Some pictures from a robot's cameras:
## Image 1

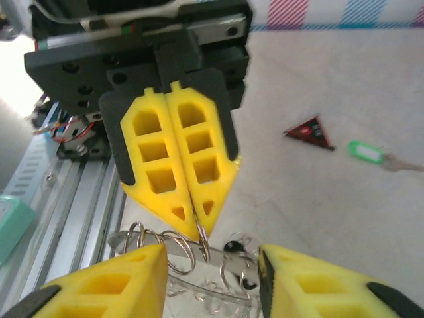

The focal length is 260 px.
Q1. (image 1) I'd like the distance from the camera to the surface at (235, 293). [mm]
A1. 240

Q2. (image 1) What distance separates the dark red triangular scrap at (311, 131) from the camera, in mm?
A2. 359

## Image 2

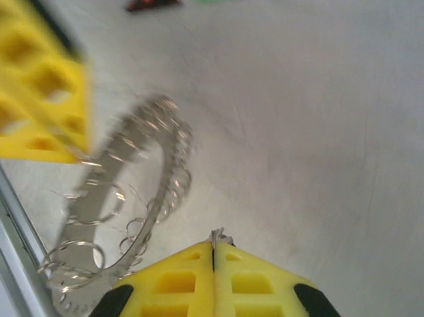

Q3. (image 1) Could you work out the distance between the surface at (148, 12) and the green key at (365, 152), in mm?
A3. 324

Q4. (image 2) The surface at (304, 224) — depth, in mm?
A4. 231

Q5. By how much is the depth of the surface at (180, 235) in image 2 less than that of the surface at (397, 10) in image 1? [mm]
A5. 365

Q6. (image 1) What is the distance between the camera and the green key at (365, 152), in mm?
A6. 335

